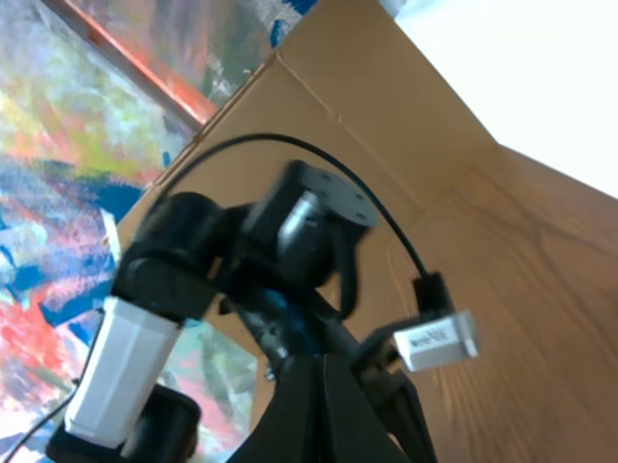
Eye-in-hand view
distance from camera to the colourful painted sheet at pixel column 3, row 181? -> The distance between the lens and the colourful painted sheet at pixel column 3, row 181 is 95.4cm.
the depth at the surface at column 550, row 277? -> The surface at column 550, row 277 has a depth from the camera of 55.8cm.
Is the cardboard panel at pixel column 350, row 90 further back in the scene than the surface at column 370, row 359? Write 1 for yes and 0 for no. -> 1
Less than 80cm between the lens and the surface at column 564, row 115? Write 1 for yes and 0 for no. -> 1
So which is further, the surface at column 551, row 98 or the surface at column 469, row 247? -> In terms of distance to the camera, between the surface at column 551, row 98 and the surface at column 469, row 247 the larger belongs to the surface at column 469, row 247.
